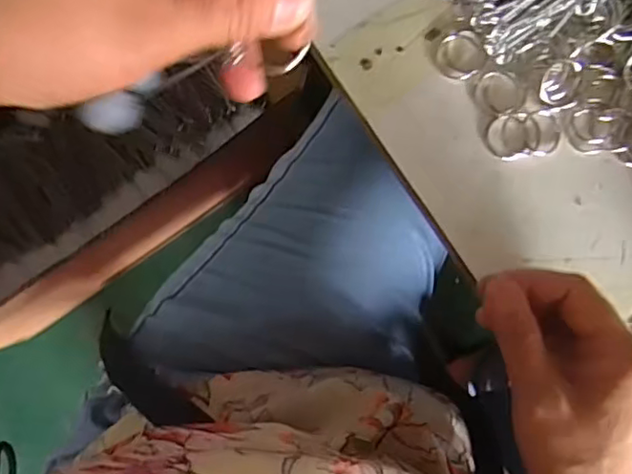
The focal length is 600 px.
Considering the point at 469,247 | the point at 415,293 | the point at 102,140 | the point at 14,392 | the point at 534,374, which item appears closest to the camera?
the point at 534,374

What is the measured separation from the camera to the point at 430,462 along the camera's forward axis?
12.97 inches

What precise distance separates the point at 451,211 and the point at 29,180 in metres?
0.673

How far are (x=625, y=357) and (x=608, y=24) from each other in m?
0.179

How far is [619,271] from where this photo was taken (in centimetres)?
33.7

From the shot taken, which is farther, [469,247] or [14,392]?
[14,392]

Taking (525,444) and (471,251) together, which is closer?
(525,444)

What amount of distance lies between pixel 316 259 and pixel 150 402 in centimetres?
13.2

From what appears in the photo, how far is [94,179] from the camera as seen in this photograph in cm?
82.0

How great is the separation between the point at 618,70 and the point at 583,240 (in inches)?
3.73

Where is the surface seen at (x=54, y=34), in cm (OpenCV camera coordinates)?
(-6.6, -5.1, 15.3)

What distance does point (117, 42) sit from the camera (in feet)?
0.531

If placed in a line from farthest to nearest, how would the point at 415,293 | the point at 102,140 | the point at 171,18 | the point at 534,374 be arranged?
the point at 102,140 → the point at 415,293 → the point at 534,374 → the point at 171,18

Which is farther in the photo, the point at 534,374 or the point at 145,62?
the point at 534,374

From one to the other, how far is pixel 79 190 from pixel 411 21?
2.019 ft

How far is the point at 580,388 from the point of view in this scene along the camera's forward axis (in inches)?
10.29

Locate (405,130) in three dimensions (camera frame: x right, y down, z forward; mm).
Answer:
(49, -58, 331)

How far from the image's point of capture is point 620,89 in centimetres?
33.4

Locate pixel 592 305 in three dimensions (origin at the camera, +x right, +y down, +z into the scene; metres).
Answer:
(0.124, 0.031, 0.272)

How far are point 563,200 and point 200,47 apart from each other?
23.9 cm

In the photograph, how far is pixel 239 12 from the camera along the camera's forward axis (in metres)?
0.178

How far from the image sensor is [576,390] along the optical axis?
262mm

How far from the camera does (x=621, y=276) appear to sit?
0.337 m
